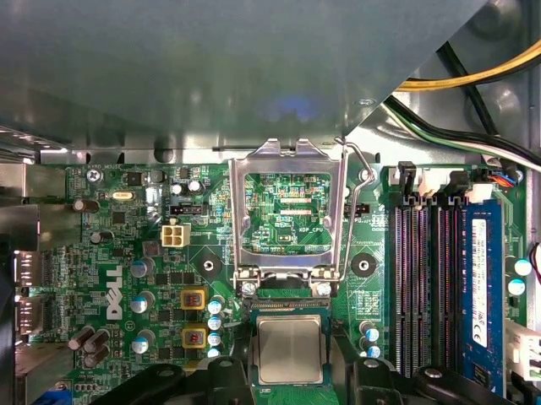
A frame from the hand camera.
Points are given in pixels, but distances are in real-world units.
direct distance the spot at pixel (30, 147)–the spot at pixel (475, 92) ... 0.22 meters
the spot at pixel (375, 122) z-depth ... 0.17 meters
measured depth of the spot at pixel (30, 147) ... 0.16 meters
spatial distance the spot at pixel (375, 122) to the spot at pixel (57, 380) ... 0.19 meters
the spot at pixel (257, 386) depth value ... 0.16 meters
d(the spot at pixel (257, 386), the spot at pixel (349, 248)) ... 0.08 meters
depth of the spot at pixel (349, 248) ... 0.16 meters
